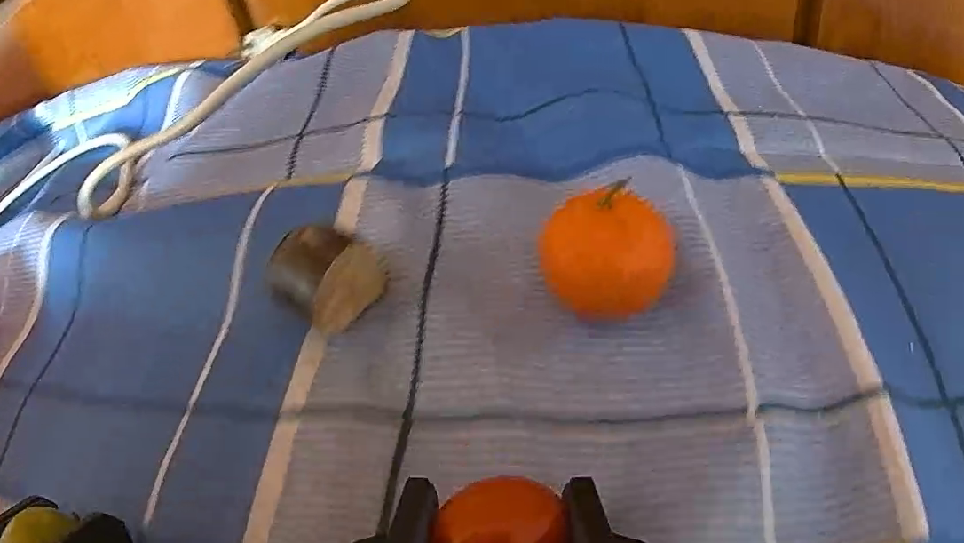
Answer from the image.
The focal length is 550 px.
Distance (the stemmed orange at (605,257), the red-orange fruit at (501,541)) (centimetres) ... 8.0
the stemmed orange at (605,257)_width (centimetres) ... 3.9
